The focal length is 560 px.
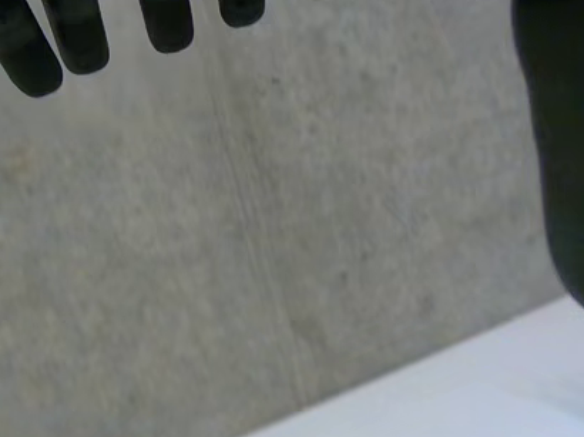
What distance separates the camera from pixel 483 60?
0.811m

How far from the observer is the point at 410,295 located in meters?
0.788

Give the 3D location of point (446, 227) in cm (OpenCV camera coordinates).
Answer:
(21.5, 1.2, 80.4)

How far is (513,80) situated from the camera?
2.729 ft

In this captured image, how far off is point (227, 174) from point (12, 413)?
14.54 inches

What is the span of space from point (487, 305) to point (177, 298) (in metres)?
0.455

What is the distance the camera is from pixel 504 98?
82.8 cm

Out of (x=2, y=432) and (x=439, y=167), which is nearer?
(x=2, y=432)

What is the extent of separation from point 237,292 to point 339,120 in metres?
0.259

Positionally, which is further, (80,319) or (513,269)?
(513,269)

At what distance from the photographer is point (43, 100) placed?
60.2 cm

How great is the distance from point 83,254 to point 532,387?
54.4 centimetres

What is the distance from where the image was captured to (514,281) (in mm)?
852

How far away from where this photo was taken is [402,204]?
0.776 metres

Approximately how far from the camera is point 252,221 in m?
0.699

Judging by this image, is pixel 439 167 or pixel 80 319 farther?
pixel 439 167

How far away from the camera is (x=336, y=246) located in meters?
0.743

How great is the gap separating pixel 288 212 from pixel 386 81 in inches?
8.79

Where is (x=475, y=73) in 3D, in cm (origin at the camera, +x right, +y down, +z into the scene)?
(25.7, -20.6, 80.7)

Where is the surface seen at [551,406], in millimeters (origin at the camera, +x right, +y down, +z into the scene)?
(283, 206, 634)

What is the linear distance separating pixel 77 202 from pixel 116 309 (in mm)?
132
